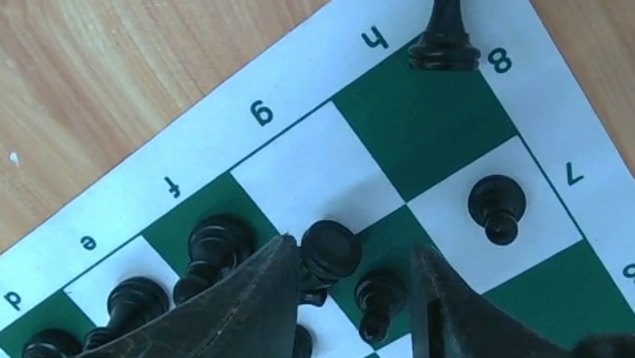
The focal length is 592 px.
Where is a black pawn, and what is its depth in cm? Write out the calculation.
Position in the image: (376, 301)
Opposite edges: (360, 330), (395, 271)
Span in pixels = sqrt((395 - 360)^2 + (330 - 271)^2) = 69 px
Real span: about 2.1 cm
Distance = focal length * real span / span in pixels = 592 * 2.1 / 69 = 18.0 cm
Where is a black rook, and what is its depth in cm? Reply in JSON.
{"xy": [443, 18], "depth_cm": 14.2}
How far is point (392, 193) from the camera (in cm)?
16.9
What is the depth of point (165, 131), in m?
0.169
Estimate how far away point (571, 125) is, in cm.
15.8
